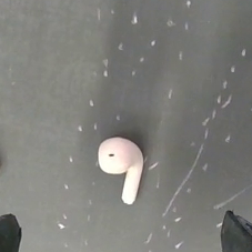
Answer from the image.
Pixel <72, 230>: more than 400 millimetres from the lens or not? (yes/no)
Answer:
No
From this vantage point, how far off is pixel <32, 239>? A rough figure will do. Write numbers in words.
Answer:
Two hundred fourteen millimetres
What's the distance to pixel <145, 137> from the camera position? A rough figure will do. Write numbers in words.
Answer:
One hundred eighty-four millimetres
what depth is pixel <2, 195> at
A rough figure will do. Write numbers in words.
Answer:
Two hundred nine millimetres
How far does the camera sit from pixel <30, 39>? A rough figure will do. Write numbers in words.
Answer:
One hundred eighty-one millimetres
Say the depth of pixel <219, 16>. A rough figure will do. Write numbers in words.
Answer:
One hundred sixty-two millimetres
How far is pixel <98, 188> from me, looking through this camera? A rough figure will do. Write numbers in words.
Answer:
One hundred ninety-seven millimetres
